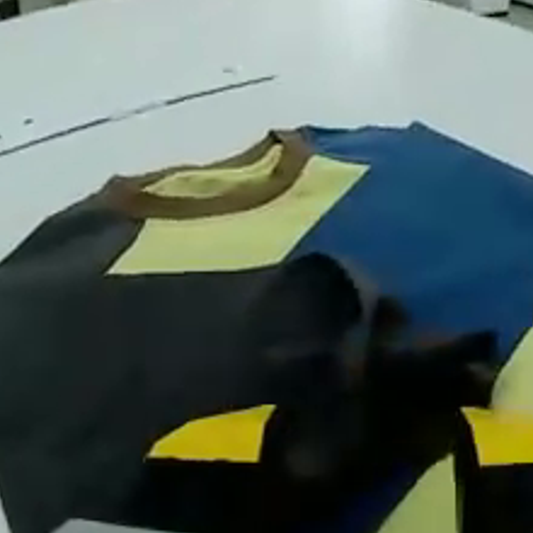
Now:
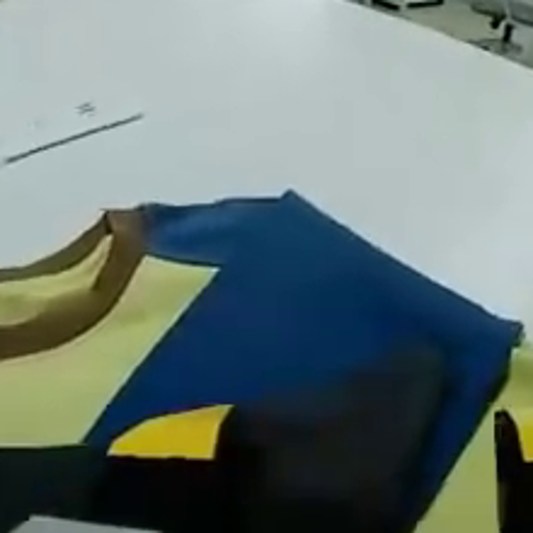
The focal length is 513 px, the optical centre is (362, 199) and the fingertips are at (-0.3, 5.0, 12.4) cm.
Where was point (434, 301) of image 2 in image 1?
out of view
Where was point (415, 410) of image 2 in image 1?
[522, 257]
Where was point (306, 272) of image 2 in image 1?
[438, 169]
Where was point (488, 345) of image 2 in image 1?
out of view
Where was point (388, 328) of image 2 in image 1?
[503, 204]
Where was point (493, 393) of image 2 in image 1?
out of view
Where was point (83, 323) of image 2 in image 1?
[266, 196]
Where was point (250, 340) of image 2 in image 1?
[399, 210]
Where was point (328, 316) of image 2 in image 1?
[457, 195]
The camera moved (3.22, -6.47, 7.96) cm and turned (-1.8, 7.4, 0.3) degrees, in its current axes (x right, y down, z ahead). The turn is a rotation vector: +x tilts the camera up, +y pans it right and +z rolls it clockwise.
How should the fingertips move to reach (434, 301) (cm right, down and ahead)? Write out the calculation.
In image 1: out of view, so can't triangulate
Depth ≈ 23.6 cm
Right of the camera = (x − centre x) × depth / focal length = (434 − 362) × 23.6 / 513 = 3.3 cm
Down from the camera = (y − centre y) × depth / focal length = (301 − 199) × 23.6 / 513 = 4.7 cm
Offset = (right, down, depth) − fingertips = (3.3, 4.7, 23.6) − (-0.3, 5.0, 12.4) = (3.6, -0.3, 11.2) cm
Between the fingers? no
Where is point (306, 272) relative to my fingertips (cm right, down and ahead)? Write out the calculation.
In image 1: (438, 169)
Lens distortion: small
With the camera's turn undone = (438, 169) rotated by (1.8, -7.4, -0.3) degrees = (371, 153)
Parallax in y = 153 − 272 = -119 px
Pixels from centre = 153 − 199 = -46 px
Depth = (focal length × move down − pixels from centre × move ahead) / parallax = (513 × (-6.47) − (-46) × 7.96) / (-119) = (-3319.11 − (-366.16)) / (-119) = -2952.95 / (-119) = 24.8 cm
Right of the camera = (x − centre x) × depth / focal length = (306 − 362) × 24.8 / 513 = -2.7 cm
Down from the camera = (y − centre y) × depth / focal length = (272 − 199) × 24.8 / 513 = 3.5 cm
Offset = (right, down, depth) − fingertips = (-2.7, 3.5, 24.8) − (-0.3, 5.0, 12.4) = (-2.4, -1.5, 12.4) cm
Between the fingers? no
